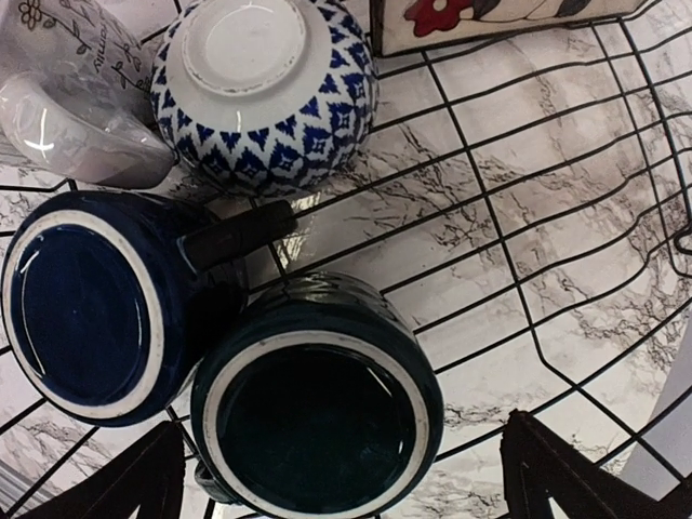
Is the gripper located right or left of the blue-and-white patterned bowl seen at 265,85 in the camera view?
Right.
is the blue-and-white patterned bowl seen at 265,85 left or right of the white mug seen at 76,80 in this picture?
Right.
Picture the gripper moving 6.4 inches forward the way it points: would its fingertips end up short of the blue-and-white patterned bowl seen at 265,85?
No.
